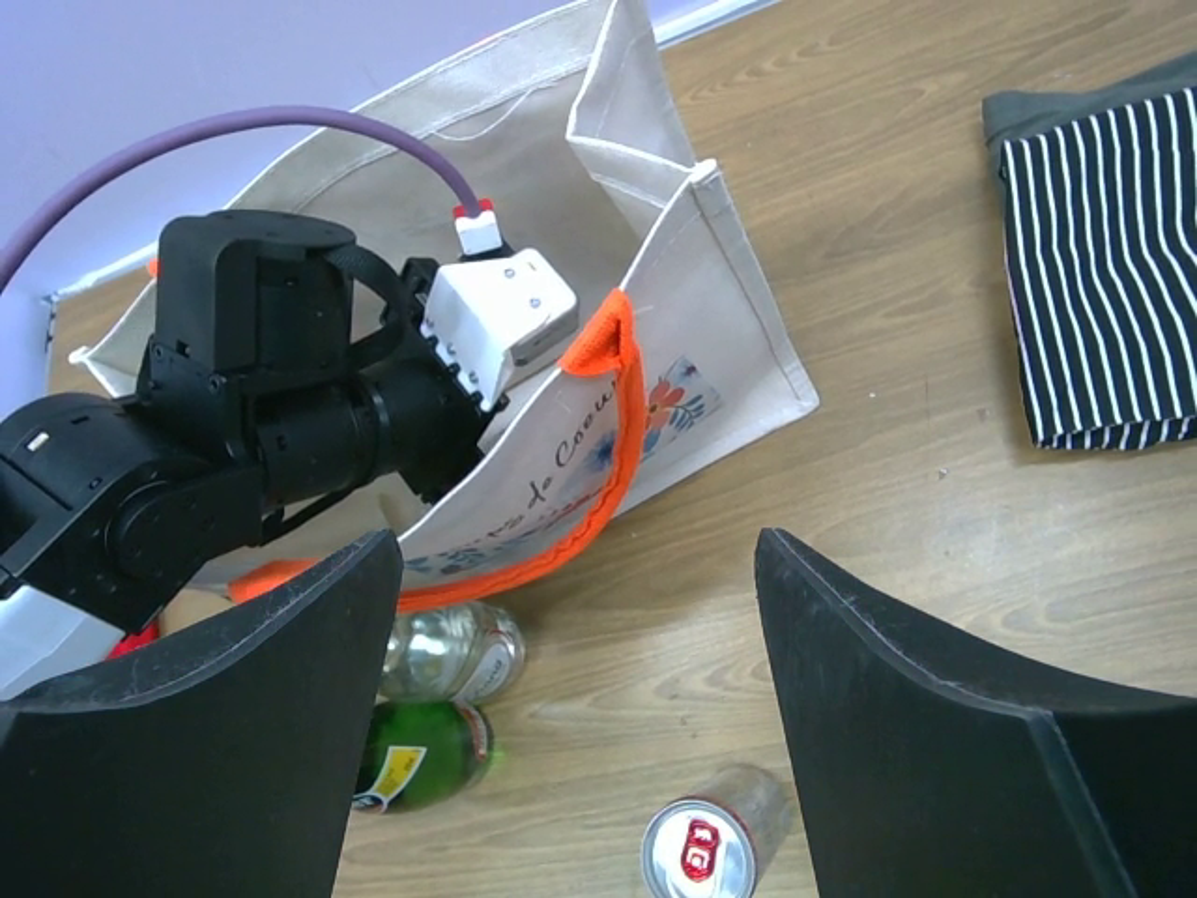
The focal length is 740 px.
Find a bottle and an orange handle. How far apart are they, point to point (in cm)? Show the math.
Bottle: pixel (425, 753), depth: about 42.5 cm
Orange handle: pixel (605, 350), depth: about 29.7 cm
Difference in the image plane: about 24.0 cm
Depth difference = 42.5 - 29.7 = 12.8 cm
Distance = sqrt(difference in the image plane^2 + depth difference^2) = sqrt(24.0^2 + 12.8^2) = 27.2 cm
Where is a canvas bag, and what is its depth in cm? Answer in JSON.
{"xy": [554, 113], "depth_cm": 37.0}
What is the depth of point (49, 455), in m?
0.249
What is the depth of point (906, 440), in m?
0.472
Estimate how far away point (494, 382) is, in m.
0.345
